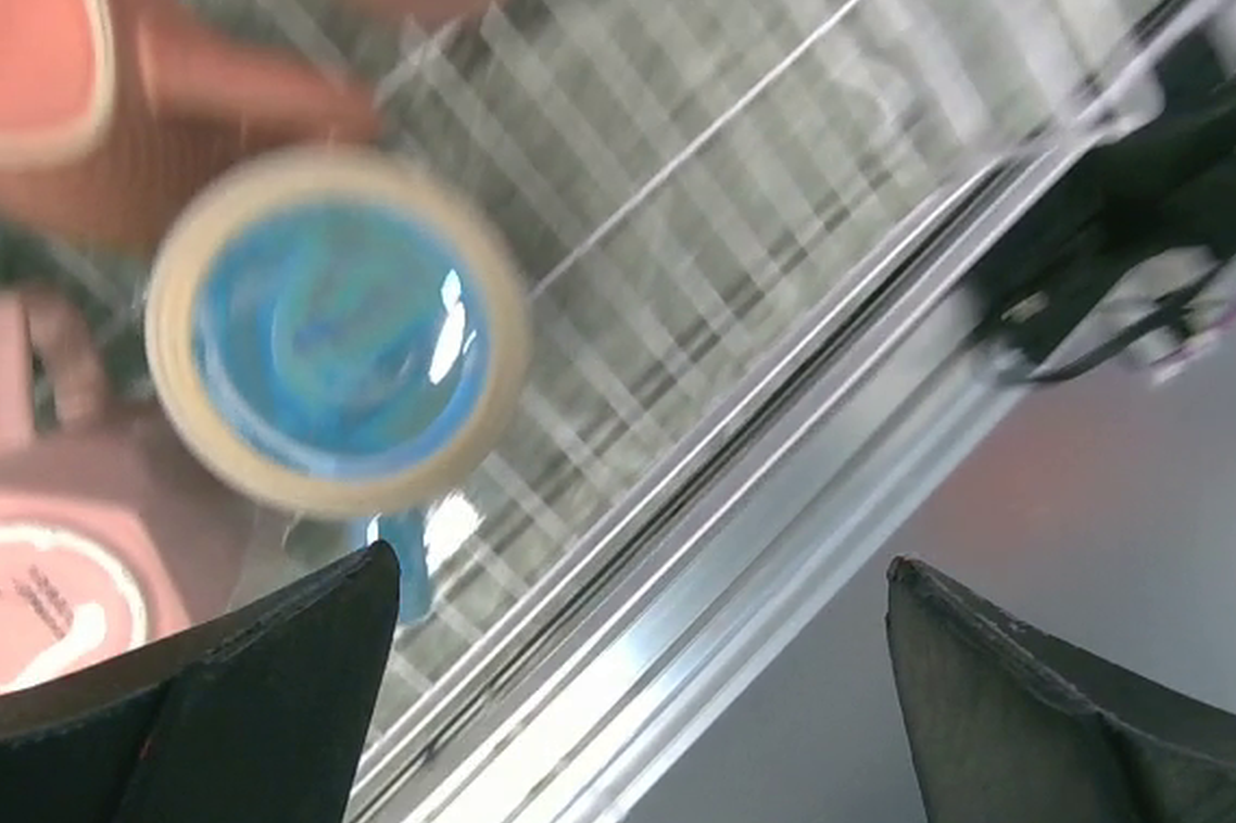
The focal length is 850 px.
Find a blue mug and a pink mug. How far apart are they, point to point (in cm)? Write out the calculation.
Blue mug: pixel (337, 307), depth ≈ 19.0 cm
Pink mug: pixel (116, 541), depth ≈ 18.9 cm
Gap in the image plane ≈ 7.2 cm
Depth gap = 19.0 − 18.9 = 0.1 cm
Total distance = √(gap in the image plane² + depth gap²) = √(7.2² + 0.1²) = 7.2 cm
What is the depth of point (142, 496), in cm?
19.7
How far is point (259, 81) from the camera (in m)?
0.211
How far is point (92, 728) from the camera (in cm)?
7.3
